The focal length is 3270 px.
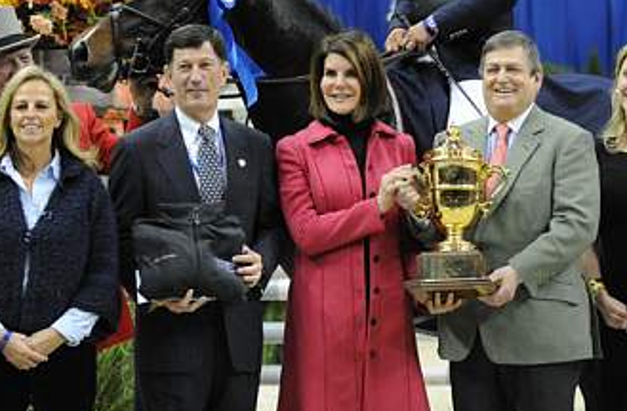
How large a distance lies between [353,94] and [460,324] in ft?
2.16

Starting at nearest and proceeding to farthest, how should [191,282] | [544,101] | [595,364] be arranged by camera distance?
[191,282], [595,364], [544,101]

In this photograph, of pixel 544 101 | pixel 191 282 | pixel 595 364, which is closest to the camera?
pixel 191 282

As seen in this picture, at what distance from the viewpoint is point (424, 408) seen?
27.9 feet

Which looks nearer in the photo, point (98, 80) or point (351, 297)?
point (351, 297)

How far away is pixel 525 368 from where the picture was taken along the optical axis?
8327 millimetres

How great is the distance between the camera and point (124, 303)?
9.03 m

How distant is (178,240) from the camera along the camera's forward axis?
7963mm

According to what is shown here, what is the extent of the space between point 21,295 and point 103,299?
8.0 inches

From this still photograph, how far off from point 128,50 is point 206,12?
368 millimetres

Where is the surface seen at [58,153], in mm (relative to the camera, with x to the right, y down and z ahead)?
(-662, -136, 8478)

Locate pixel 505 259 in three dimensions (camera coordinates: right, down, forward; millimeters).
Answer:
(495, 140, 8419)

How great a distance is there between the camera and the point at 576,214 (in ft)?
27.2

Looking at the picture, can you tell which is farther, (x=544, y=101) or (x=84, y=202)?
(x=544, y=101)

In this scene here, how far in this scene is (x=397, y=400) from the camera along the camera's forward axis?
8435 millimetres

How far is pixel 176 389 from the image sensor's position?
8172 mm

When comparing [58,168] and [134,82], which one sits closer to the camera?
[58,168]

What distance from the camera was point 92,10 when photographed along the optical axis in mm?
12653

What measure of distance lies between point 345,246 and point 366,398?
0.40 meters

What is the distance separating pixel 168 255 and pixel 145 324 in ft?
1.24

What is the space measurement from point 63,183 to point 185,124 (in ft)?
1.17

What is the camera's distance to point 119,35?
984cm

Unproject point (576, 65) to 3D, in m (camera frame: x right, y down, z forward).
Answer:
(3.62, -1.93, 45.09)
